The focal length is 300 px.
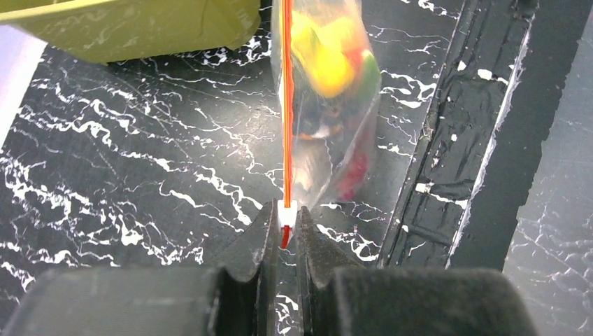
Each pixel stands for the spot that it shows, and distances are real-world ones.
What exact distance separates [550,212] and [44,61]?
84.4 cm

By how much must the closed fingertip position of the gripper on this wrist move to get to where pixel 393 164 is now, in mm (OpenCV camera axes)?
(134, -28, 239)

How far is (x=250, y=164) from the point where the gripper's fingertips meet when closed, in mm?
294

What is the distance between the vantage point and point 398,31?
41.1 centimetres

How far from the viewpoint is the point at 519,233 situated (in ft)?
1.123

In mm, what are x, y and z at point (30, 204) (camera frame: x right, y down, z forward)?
(-461, 58, 528)

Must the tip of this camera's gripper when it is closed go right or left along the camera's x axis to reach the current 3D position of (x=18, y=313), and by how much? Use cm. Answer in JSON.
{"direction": "left", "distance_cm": 2.6}

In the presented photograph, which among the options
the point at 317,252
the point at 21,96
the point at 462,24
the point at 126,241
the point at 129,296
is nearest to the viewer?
the point at 129,296

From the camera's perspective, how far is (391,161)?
0.389m

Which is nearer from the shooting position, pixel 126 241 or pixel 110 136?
pixel 126 241

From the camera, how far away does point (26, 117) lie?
562 mm

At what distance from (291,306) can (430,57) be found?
37.5 centimetres

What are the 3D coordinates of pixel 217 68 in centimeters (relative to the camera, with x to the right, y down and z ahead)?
(-11.6, -16.1, 47.4)

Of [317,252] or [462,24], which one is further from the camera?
[462,24]

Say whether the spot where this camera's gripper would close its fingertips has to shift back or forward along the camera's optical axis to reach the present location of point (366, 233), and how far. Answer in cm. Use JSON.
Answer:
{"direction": "forward", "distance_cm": 23.5}

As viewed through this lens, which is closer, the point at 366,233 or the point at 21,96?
the point at 366,233

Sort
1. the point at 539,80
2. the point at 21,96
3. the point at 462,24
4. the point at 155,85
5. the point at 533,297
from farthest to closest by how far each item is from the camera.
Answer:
the point at 21,96 > the point at 155,85 > the point at 462,24 > the point at 539,80 > the point at 533,297

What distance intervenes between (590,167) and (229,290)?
1.482 ft

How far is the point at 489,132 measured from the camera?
1.200 feet

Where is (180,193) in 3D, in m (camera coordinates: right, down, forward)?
(-0.168, 0.034, 0.457)

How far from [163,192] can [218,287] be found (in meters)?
0.462

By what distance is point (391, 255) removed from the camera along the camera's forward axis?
1.228 ft

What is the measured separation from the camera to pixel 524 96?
14.22 inches

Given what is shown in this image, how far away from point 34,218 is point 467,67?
28.37 inches

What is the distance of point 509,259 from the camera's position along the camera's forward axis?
0.341 metres

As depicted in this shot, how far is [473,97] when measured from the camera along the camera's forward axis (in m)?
0.377

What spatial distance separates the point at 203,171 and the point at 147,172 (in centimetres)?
9.8
